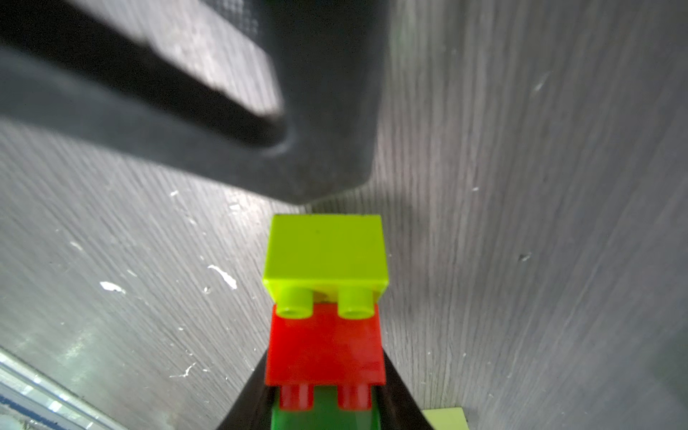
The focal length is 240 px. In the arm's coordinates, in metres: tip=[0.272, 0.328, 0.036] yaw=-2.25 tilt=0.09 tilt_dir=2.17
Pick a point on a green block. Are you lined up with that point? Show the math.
Green block: at (326, 417)
Going straight down, the gripper lands at: (334, 302)
Error right in the picture: about -0.001 m
Error up in the picture: about 0.013 m (as if seen from straight overhead; perspective puts the point's pixel below the landing spot)
Picture right, in the arm's axes = (cos(yaw), sin(yaw)) = (cos(-2.25), sin(-2.25)) = (-0.628, -0.778)
Picture up, in the arm's axes = (-sin(yaw), cos(yaw)) = (0.778, -0.628)
Move = error right * picture right + error up * picture up = -0.001 * (-0.628, -0.778) + 0.013 * (0.778, -0.628) = (0.011, -0.007) m
New position = tip + move = (0.272, 0.328) + (0.011, -0.007) = (0.283, 0.321) m
Length of the move = sqrt(0.011^2 + (-0.007)^2) = 0.013 m
Lined up (within 0.02 m)? 0.013 < 0.02, so yes
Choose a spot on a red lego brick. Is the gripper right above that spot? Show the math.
Red lego brick: at (323, 350)
Going straight down, the gripper lands at: (334, 302)
Error right in the picture: about -0.003 m
Error up in the picture: about 0.029 m (as if seen from straight overhead; perspective puts the point's pixel below the landing spot)
Picture right, in the arm's axes = (cos(yaw), sin(yaw)) = (cos(-2.25), sin(-2.25)) = (-0.628, -0.778)
Picture up, in the arm's axes = (-sin(yaw), cos(yaw)) = (0.778, -0.628)
Move = error right * picture right + error up * picture up = -0.003 * (-0.628, -0.778) + 0.029 * (0.778, -0.628) = (0.024, -0.016) m
New position = tip + move = (0.272, 0.328) + (0.024, -0.016) = (0.296, 0.312) m
Length of the move = sqrt(0.024^2 + (-0.016)^2) = 0.029 m
Lined up (within 0.02 m)? 0.029 >= 0.02, so no
